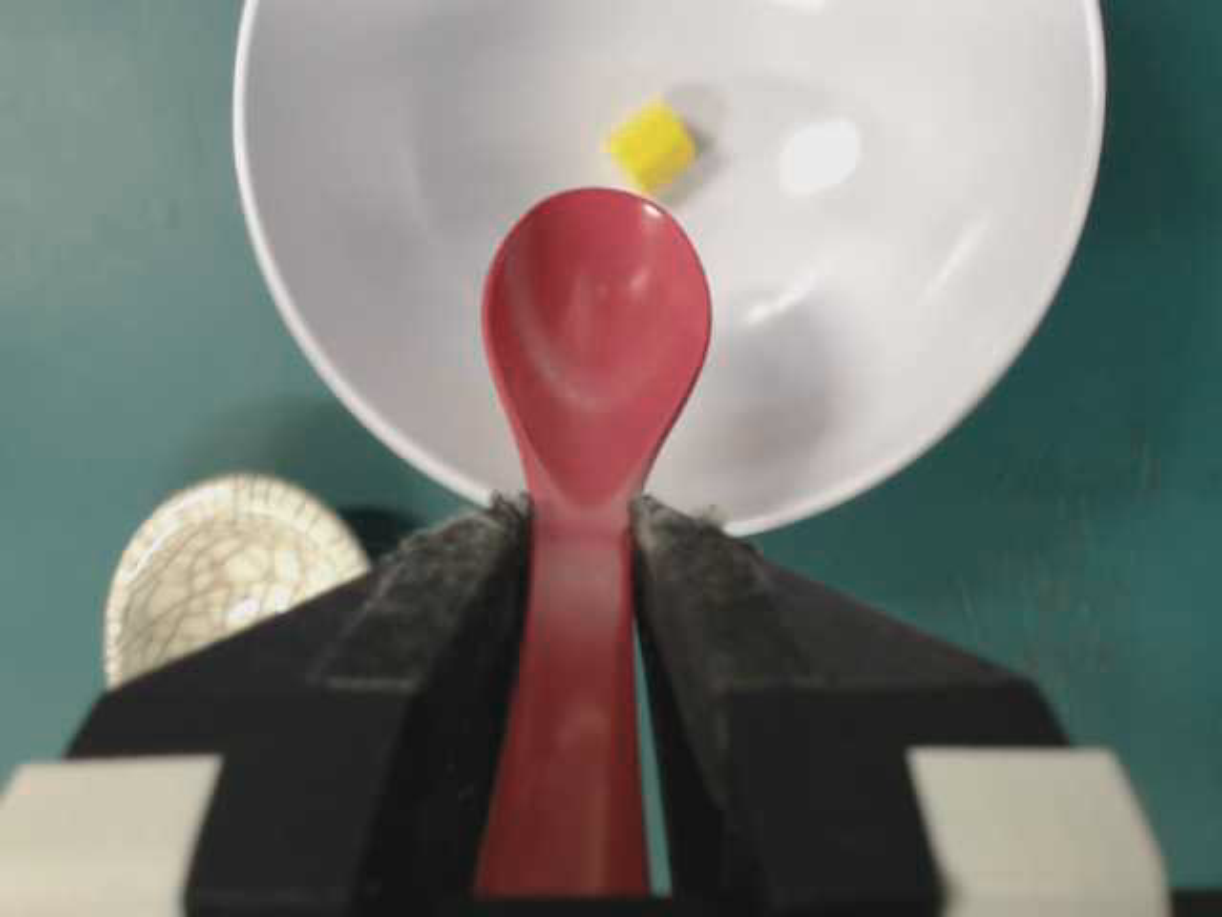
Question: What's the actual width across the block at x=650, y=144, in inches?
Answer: Approx. 0.6 in.

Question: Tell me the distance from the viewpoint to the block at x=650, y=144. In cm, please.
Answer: Approx. 25.3 cm.

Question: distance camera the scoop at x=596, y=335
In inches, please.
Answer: Approx. 7.2 in.

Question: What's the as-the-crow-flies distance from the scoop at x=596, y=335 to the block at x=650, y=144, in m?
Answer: Approx. 0.084 m.

